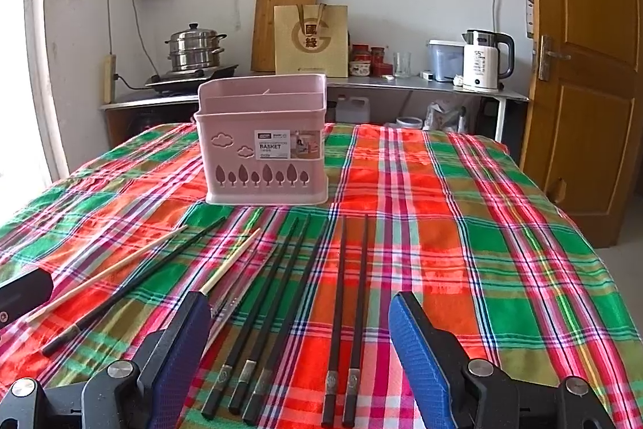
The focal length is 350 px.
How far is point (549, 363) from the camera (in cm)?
17.8
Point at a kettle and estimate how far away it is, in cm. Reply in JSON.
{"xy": [482, 74], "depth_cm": 109.7}
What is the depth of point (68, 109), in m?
1.240
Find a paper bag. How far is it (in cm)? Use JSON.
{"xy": [310, 35], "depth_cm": 133.7}
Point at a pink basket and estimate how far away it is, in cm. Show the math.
Pixel: (259, 126)
Edge pixels: (199, 141), (323, 139)
Size in pixels = √((323 - 199)² + (141 - 139)²) = 124 px
Physical size ≈ 13.7 cm
Depth = focal length · physical size / size in pixels = 350 · 13.7 / 124 = 38.7 cm
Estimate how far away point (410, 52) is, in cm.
141.2
